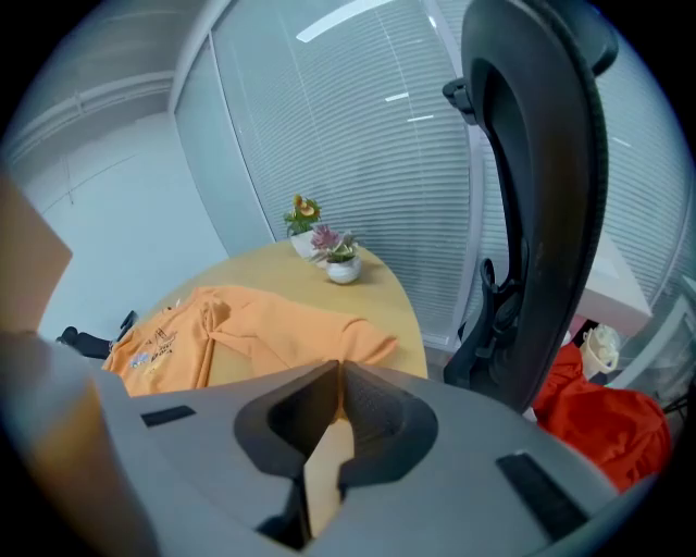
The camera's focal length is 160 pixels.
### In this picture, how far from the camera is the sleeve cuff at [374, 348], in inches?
Approx. 5.2 inches

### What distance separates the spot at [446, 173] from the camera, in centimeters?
Approx. 42.2 centimeters

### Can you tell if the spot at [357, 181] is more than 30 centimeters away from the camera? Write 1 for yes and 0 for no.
1

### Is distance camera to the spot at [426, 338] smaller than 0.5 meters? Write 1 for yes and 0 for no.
0

